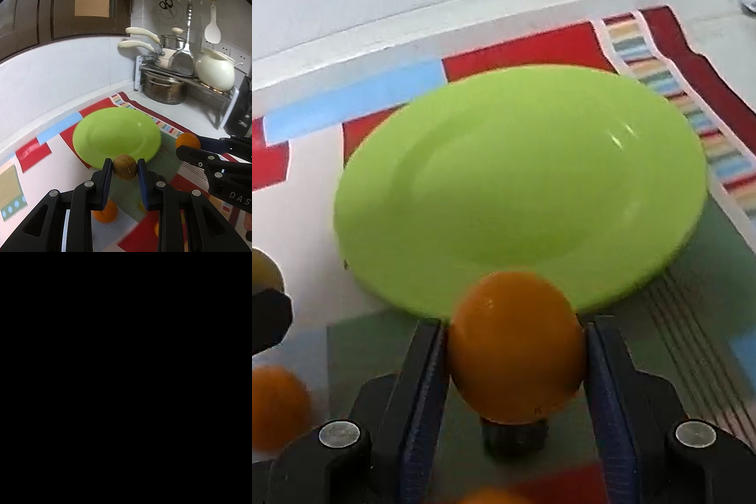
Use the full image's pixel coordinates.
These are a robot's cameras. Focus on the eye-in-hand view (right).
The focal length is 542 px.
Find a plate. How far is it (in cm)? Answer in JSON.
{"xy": [521, 185], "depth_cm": 32.0}
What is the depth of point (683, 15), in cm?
44.5
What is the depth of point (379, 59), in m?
0.412
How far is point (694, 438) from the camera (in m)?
0.073
